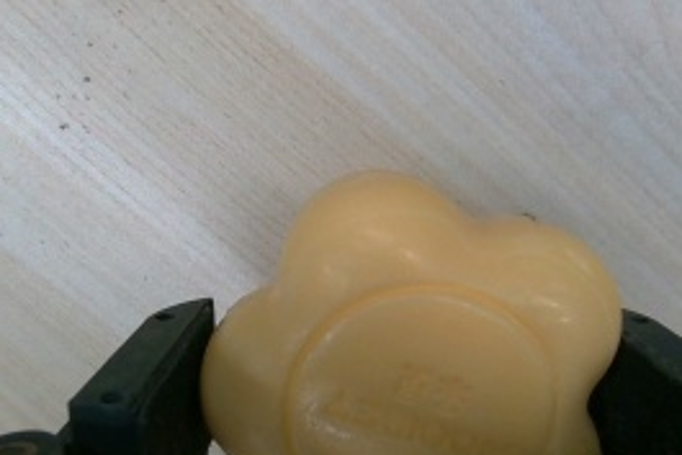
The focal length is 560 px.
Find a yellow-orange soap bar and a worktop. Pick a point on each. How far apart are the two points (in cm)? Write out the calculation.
Yellow-orange soap bar: pixel (415, 374), depth ≈ 7.3 cm
Worktop: pixel (34, 150), depth ≈ 13.2 cm
Offset in the image plane ≈ 9.5 cm
Depth offset = 13.2 − 7.3 = 5.9 cm
Distance = √(offset in the image plane² + depth offset²) = √(9.5² + 5.9²) = 11.2 cm
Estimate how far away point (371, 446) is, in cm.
7.5
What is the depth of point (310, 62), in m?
0.125
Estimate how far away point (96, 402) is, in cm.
6.7
